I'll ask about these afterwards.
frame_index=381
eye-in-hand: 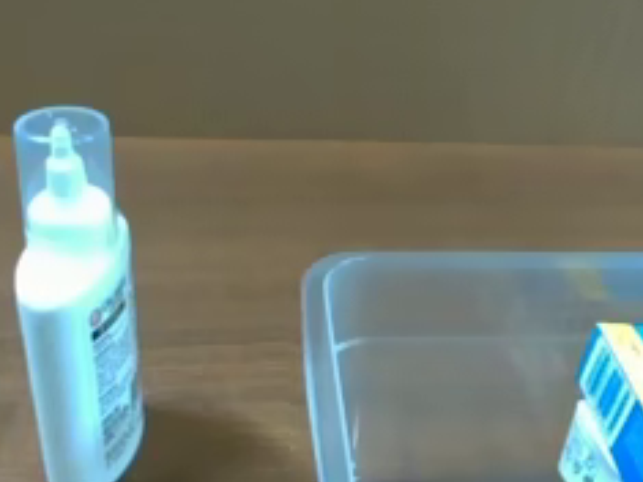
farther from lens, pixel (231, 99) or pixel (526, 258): pixel (231, 99)
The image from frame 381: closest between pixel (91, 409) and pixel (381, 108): pixel (91, 409)
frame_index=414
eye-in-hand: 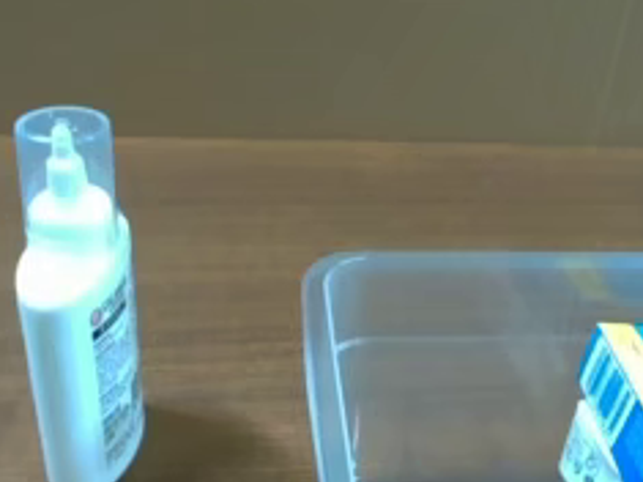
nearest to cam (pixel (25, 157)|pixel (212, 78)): pixel (25, 157)
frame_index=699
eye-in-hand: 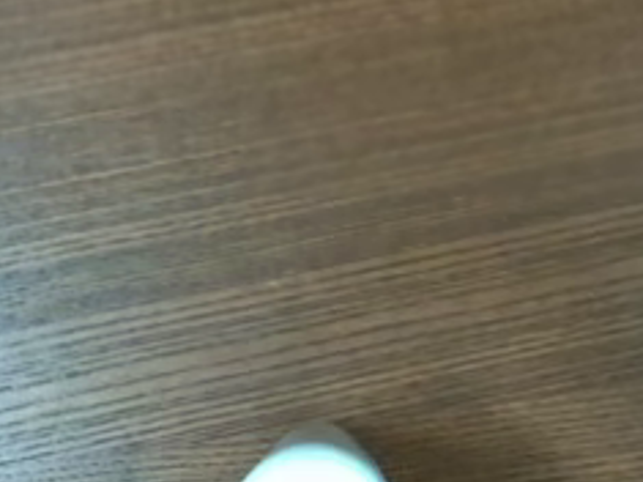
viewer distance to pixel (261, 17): 9.4 inches
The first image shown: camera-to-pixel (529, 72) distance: 24.2 inches
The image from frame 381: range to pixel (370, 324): 11.9 inches
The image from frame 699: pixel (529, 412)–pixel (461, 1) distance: 4.3 inches
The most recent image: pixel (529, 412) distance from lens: 8.5 inches
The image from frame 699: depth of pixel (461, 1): 9.4 inches
